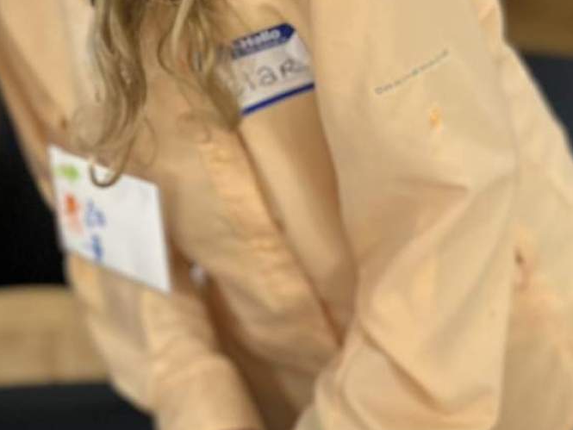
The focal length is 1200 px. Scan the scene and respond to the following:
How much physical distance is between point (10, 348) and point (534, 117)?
5.18 feet

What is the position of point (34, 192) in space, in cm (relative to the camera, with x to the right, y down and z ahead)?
(-30, -3, 141)

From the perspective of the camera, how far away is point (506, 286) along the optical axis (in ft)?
2.77

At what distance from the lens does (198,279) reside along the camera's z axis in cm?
109

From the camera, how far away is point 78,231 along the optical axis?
1020 millimetres

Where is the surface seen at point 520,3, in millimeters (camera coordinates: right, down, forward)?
(761, -693, 3962)

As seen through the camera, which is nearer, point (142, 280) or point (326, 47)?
point (326, 47)

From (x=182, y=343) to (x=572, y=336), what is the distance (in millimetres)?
324

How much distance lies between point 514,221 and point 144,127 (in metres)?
0.27

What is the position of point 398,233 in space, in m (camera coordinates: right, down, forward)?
(0.07, 0.01, 0.81)

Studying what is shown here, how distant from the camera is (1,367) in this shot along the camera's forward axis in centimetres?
225

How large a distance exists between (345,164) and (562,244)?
255mm

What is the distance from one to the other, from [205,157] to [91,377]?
1409 mm

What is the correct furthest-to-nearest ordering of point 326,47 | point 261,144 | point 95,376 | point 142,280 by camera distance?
point 95,376
point 142,280
point 261,144
point 326,47

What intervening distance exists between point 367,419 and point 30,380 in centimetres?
146

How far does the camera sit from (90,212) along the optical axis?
99cm

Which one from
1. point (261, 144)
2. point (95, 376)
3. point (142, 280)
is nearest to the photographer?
point (261, 144)

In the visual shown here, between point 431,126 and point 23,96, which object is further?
point 23,96

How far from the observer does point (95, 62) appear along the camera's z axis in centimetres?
81

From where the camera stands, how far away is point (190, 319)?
106 centimetres

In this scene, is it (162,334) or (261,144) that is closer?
(261,144)

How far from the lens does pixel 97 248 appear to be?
3.34ft

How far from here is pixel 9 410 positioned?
1.42 meters
